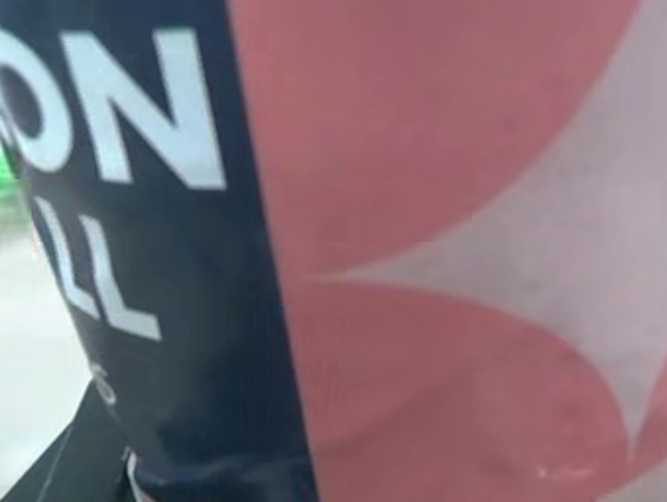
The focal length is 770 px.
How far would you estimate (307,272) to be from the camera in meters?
0.054

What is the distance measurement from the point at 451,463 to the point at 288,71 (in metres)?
0.029

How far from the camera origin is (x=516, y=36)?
47 mm

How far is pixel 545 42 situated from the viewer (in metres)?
0.047

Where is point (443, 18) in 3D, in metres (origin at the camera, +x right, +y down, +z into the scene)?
(0.007, -0.014, 0.046)

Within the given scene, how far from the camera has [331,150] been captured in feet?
0.163

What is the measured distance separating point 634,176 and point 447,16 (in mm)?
18

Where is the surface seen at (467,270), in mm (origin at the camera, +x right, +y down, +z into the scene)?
(9, 1, 53)

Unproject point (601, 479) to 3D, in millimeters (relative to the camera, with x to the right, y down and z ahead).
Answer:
(20, 17, 56)

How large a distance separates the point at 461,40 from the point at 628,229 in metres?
0.019

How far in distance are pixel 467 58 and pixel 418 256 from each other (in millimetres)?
14

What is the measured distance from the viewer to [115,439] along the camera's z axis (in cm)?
6.9

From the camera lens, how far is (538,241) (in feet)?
0.175

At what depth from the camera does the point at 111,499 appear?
2.48 inches

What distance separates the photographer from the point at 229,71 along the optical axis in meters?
0.048

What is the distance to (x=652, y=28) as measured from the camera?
0.049m
